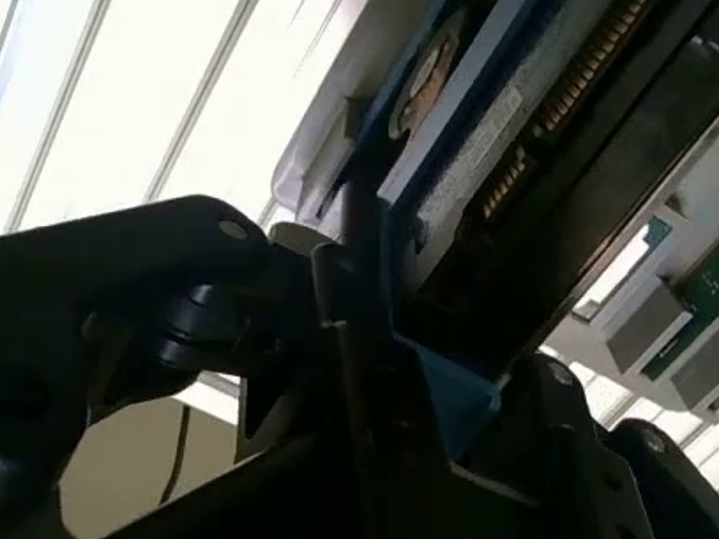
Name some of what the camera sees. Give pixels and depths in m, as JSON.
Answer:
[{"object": "disk", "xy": [583, 91], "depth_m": 0.097}]

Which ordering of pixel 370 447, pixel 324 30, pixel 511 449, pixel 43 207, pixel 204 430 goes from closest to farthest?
pixel 370 447 → pixel 511 449 → pixel 324 30 → pixel 43 207 → pixel 204 430

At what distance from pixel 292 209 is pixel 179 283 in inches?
6.17

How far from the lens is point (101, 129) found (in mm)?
249

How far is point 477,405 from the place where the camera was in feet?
0.359

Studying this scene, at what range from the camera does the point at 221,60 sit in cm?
23.6

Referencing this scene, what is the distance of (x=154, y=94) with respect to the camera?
243 mm

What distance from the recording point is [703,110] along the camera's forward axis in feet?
0.295

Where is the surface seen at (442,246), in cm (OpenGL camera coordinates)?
(1.3, 0.4, -11.1)

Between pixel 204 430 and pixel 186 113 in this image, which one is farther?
pixel 204 430

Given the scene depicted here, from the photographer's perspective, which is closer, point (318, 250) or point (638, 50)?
point (638, 50)

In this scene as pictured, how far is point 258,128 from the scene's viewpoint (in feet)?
0.811

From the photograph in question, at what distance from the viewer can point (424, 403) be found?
0.092 meters

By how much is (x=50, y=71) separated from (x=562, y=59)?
19.5cm

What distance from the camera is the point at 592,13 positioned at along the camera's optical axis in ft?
0.326

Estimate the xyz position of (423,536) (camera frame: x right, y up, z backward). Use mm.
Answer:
(6, -27, -69)

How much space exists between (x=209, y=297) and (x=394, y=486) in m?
0.045

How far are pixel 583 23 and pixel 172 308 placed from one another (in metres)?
0.073
